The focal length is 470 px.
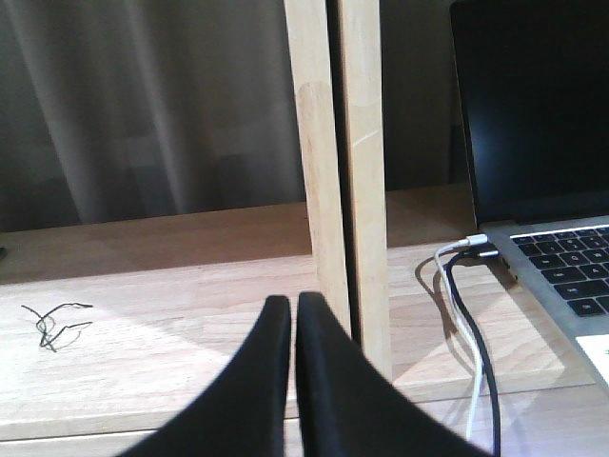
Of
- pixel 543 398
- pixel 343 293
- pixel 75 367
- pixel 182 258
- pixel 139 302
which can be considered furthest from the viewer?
pixel 182 258

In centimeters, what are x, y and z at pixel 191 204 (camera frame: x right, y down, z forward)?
(-14.1, -0.7, 66.1)

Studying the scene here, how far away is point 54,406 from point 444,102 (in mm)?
519

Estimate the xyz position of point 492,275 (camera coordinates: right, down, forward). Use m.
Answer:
(0.169, 0.056, 0.403)

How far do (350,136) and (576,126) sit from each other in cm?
31.9

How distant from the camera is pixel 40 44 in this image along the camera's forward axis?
55.9cm

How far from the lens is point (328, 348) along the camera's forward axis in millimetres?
89

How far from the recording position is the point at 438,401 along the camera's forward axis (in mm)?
318

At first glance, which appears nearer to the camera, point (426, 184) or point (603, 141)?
point (603, 141)

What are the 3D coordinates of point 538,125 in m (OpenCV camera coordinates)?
(0.232, -0.080, 0.449)

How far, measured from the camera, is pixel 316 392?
76mm

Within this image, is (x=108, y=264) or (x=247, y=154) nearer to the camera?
(x=108, y=264)

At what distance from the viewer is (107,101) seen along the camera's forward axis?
1.981 ft

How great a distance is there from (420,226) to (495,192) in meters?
0.080

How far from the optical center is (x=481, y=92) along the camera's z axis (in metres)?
0.452

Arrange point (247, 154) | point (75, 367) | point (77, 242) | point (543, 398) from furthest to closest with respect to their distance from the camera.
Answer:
point (247, 154), point (77, 242), point (75, 367), point (543, 398)

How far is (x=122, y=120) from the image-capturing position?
0.615 m

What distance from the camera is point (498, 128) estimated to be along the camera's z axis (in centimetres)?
45.1

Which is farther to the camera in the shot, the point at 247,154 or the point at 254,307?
the point at 247,154

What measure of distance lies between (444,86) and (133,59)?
386 millimetres

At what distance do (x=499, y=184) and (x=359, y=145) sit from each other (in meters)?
0.266

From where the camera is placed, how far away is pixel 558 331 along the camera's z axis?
334 millimetres

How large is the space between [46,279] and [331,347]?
473 millimetres
